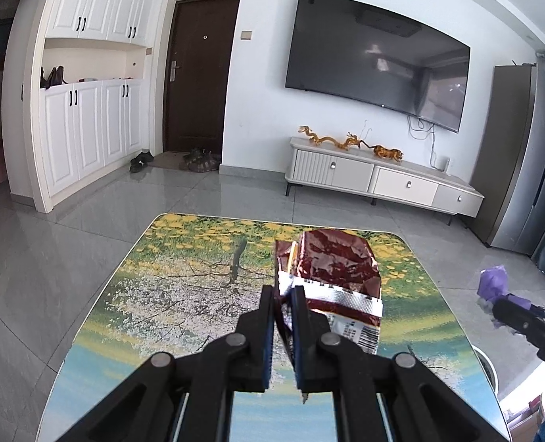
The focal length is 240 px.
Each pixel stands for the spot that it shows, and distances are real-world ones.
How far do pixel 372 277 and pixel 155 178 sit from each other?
217.8 centimetres

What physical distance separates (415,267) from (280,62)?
1.819m

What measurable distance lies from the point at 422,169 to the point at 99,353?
221.2 centimetres

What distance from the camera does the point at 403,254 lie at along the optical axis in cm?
48.5

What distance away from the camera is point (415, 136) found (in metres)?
1.752

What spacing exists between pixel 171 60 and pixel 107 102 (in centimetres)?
98.4

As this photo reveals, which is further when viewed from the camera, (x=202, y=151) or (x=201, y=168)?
(x=202, y=151)

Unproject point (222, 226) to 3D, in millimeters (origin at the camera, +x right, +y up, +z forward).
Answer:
(-107, -12, 515)

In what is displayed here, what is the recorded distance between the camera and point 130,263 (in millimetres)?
374

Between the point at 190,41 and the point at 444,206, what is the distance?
3072 mm

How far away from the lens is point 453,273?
1180mm

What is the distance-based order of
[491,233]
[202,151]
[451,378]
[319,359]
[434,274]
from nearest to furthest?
[319,359], [451,378], [434,274], [491,233], [202,151]

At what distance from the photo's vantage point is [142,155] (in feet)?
7.238

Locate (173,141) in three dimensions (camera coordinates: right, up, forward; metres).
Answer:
(-1.192, 0.960, 2.650)

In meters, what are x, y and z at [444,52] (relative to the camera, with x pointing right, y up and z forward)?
(1.408, 1.442, 1.281)

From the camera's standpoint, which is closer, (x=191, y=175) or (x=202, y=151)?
(x=191, y=175)

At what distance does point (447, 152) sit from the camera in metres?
1.756

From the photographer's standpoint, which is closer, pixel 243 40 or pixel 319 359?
pixel 319 359

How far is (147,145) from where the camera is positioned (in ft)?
8.103

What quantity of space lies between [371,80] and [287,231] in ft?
5.517

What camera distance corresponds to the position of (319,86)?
5.350 ft

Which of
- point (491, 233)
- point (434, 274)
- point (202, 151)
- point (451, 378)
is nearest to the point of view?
point (451, 378)

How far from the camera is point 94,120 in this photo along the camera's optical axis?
1.568 metres
